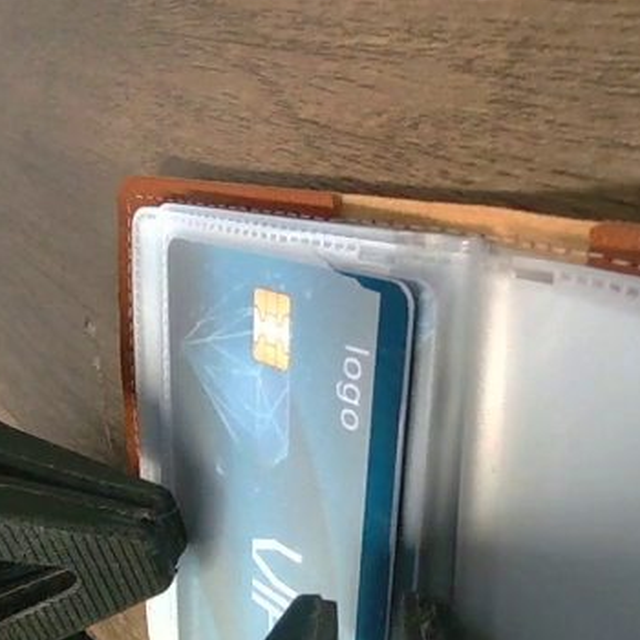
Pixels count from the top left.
How far are the fingers' ends from the blue credit card (centimeters)? Roughly 4.0 centimeters.
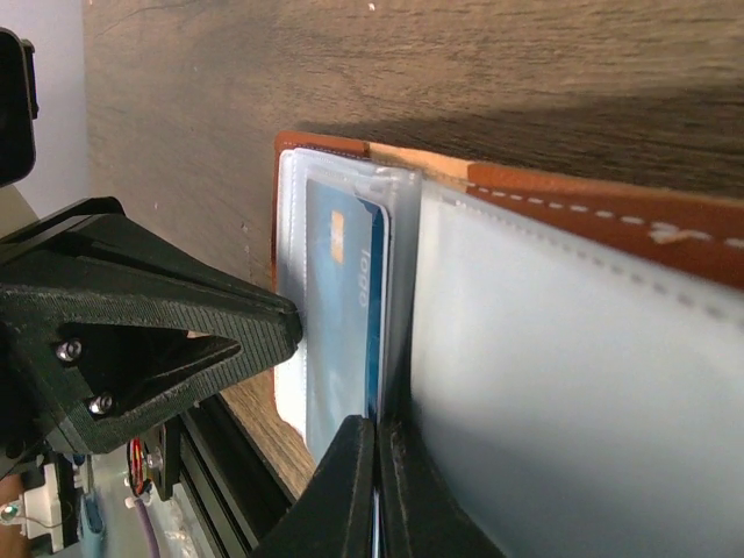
How far are the fingers' ends from the blue credit card (centimeters)? Roughly 4.7 centimeters.
